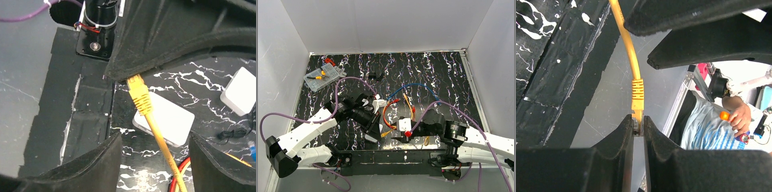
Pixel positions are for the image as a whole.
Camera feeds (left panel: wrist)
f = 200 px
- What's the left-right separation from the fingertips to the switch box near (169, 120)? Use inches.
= 1.2 right
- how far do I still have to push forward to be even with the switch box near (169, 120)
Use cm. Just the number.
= 13.7
